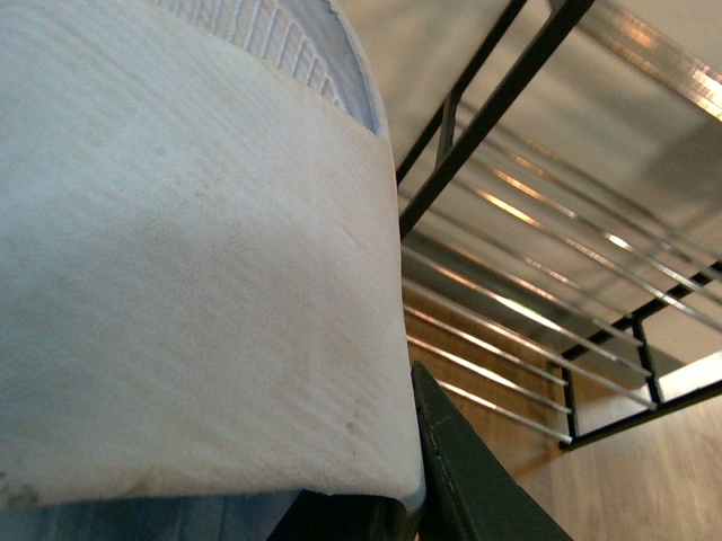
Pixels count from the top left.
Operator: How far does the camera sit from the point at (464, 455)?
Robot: Maybe 6.9 centimeters.
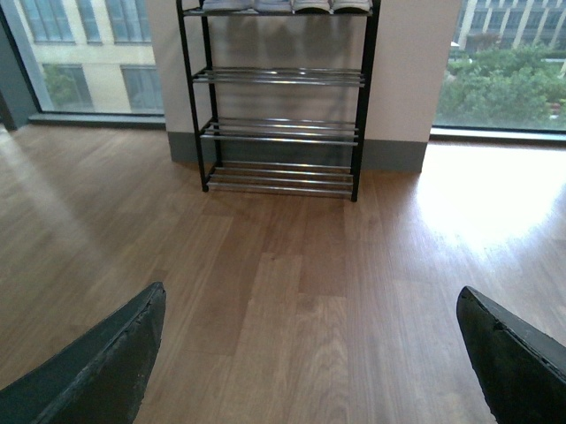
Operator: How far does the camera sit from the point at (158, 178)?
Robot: Maybe 129.6 centimeters.
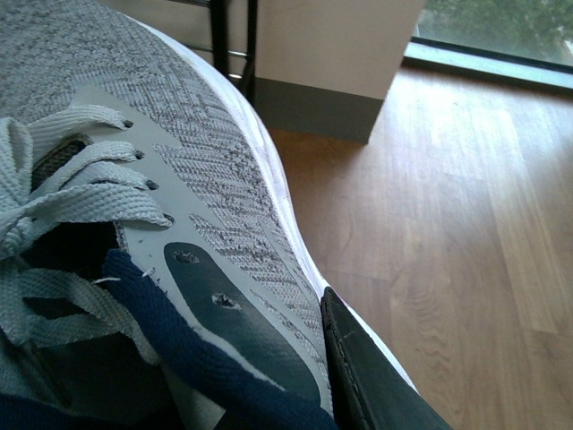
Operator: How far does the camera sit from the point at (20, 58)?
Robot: Maybe 12.4 centimeters.
